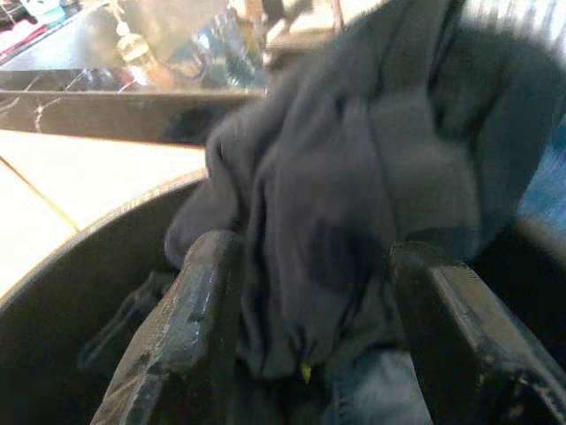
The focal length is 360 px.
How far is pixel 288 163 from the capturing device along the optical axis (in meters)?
0.137

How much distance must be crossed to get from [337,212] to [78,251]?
0.508 ft

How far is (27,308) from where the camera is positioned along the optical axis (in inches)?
7.78

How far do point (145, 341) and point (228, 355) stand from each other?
17 mm

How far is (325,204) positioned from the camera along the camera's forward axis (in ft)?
0.440

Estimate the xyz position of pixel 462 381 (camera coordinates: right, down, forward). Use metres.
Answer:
(0.031, 0.030, 0.064)

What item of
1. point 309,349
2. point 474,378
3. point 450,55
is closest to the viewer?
point 474,378

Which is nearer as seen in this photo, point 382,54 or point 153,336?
point 153,336

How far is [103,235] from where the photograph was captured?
0.206 m

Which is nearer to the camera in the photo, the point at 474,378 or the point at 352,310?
the point at 474,378

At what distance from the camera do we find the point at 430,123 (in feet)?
0.383

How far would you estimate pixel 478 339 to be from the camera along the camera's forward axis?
0.201ft

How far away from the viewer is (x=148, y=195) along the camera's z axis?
0.204m

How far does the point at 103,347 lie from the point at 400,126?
0.682 feet

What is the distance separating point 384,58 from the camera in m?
0.121

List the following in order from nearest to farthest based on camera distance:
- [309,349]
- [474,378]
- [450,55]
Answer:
1. [474,378]
2. [450,55]
3. [309,349]

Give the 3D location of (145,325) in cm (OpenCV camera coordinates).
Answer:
(-2.6, 2.1, 6.5)

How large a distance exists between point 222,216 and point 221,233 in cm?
7.6

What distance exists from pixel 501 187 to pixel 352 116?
0.056 metres

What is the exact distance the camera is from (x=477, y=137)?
0.396ft

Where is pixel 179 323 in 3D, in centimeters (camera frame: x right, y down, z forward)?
(-1.9, 1.9, 6.2)

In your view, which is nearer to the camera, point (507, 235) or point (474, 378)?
point (474, 378)

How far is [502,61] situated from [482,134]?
25mm
